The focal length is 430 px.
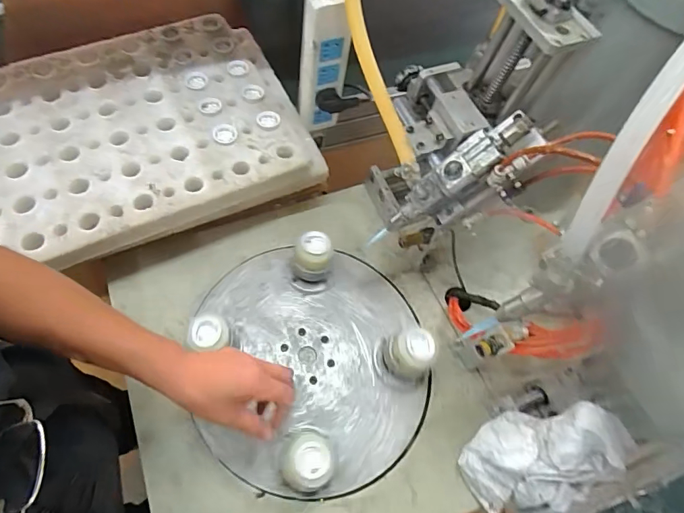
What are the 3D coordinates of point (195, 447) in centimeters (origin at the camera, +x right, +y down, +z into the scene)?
(-19.0, 24.5, 54.8)

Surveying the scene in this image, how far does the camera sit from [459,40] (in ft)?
3.38

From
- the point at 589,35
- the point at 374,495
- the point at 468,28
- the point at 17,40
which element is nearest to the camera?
the point at 589,35

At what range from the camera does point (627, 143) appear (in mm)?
299

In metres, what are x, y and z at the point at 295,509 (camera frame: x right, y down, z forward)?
(-0.060, 0.307, 0.539)

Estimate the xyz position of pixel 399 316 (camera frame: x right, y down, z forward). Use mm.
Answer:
(84, 90, 678)

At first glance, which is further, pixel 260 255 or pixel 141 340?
pixel 260 255

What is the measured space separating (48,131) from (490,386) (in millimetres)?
741

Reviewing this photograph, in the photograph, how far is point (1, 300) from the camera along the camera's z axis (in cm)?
30.8

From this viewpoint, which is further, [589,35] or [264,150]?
[264,150]

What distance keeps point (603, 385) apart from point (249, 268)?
19.72 inches

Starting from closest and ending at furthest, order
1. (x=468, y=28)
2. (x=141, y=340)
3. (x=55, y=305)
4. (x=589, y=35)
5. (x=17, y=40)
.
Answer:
(x=55, y=305), (x=141, y=340), (x=589, y=35), (x=17, y=40), (x=468, y=28)

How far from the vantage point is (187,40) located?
0.70 m

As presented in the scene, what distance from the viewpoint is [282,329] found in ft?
2.09

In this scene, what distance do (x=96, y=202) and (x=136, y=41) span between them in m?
0.33

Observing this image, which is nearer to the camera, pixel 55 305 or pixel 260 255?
pixel 55 305

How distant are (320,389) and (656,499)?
41.1cm

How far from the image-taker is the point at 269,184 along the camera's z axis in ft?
1.97

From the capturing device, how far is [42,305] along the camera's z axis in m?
0.32

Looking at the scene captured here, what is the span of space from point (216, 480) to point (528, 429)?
0.38 m

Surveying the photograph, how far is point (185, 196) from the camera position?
0.56 metres

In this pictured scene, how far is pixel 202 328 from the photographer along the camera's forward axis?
529 mm

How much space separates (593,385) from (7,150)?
85.4 cm
